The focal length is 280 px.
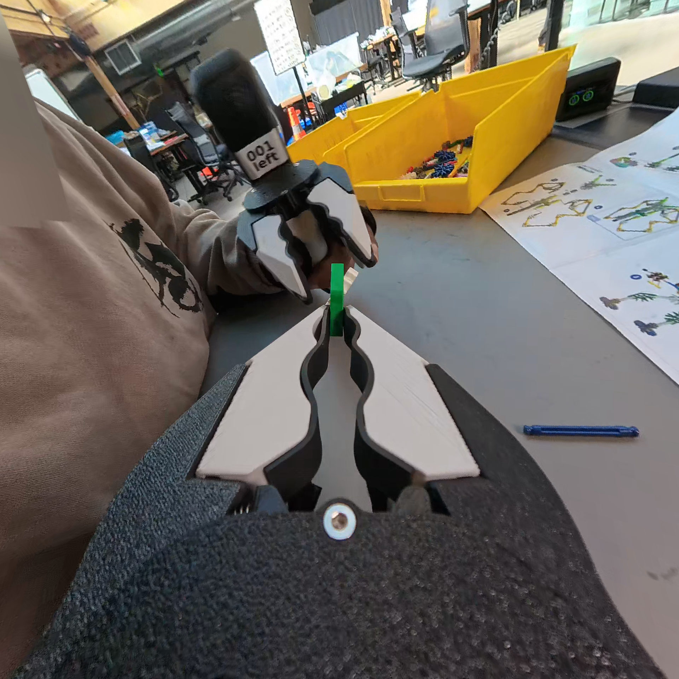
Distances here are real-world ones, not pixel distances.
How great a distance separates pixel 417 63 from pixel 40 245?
13.253 feet

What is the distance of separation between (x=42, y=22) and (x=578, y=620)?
26.639ft

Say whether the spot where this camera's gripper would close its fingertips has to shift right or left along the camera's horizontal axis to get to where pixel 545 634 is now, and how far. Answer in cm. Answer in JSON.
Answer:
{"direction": "right", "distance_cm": 2.9}

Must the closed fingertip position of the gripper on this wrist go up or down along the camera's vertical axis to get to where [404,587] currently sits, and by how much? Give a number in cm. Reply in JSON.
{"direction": "down", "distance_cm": 5.3}

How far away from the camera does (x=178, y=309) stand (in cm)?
32.2

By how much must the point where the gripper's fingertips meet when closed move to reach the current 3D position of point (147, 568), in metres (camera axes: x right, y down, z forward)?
(-0.031, 0.052, -0.106)

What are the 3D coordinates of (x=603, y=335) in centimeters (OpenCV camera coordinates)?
(19.5, -0.3, 21.1)

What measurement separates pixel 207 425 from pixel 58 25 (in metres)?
8.27

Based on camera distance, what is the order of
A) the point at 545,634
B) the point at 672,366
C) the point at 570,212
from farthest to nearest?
1. the point at 570,212
2. the point at 672,366
3. the point at 545,634

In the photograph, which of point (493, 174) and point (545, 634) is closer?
point (545, 634)

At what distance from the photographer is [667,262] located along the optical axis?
234 mm

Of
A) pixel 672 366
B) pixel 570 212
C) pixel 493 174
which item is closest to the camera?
pixel 672 366

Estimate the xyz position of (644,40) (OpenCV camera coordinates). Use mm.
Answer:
(2936, -2882, 2742)

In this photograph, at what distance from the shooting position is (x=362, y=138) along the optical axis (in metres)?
0.46

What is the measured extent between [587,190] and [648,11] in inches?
220.88

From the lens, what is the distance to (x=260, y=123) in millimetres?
223

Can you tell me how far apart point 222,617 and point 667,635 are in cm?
18.7

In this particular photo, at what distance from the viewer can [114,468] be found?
213mm

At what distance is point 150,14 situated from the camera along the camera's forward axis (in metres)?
4.99

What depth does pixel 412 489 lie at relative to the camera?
0.06 m

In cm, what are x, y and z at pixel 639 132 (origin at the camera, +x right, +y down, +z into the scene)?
(40.5, -28.0, 38.5)

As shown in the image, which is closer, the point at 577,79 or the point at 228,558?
the point at 228,558

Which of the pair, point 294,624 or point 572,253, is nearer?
point 294,624

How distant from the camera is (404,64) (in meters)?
3.25

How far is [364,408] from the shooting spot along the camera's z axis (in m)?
0.08

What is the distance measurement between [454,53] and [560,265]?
11.902 ft

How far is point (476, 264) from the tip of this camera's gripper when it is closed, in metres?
0.23
